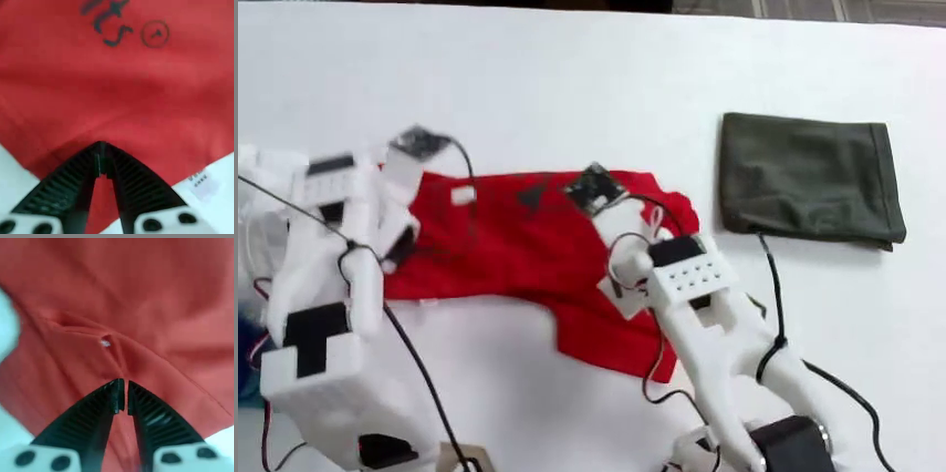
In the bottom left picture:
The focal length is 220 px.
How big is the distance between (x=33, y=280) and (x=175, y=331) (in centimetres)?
9.2

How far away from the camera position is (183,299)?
5.38 inches

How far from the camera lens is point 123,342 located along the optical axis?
0.466 ft

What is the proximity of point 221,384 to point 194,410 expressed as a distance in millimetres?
26

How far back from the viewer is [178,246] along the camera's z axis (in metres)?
0.13

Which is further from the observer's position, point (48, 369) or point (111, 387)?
point (48, 369)

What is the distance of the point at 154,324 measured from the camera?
0.14 m

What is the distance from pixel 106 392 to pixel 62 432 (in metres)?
0.03

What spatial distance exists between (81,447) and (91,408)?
2.3 centimetres

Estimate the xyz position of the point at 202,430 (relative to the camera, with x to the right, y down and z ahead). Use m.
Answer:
(0.062, 0.054, 0.154)

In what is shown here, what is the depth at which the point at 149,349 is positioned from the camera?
142 mm

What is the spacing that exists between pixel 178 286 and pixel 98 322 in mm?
55

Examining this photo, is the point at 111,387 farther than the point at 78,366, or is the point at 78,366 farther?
the point at 78,366

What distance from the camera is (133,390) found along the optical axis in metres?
0.12

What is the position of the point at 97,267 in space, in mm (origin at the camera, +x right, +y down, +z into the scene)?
(-11, -53, 134)

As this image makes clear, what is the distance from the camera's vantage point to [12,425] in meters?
0.15

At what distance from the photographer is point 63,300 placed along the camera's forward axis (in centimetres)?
13.9

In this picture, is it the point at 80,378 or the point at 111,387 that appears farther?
the point at 80,378

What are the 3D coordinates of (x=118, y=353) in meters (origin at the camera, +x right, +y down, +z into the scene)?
(0.001, -0.001, 0.144)

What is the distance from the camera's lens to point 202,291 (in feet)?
0.44

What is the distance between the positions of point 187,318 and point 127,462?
11.0cm
